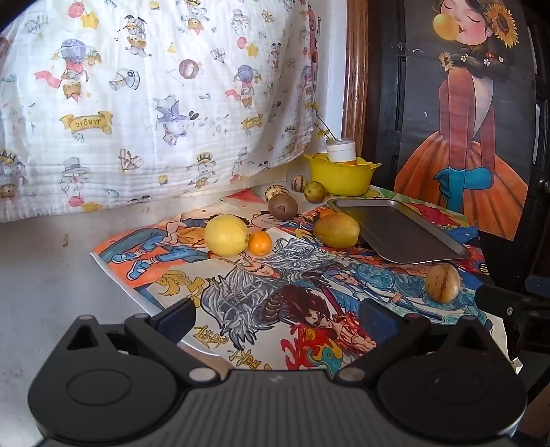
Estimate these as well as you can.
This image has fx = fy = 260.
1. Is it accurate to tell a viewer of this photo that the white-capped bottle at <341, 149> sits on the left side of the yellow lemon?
no
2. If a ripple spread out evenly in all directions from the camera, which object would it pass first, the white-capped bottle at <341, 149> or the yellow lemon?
the yellow lemon
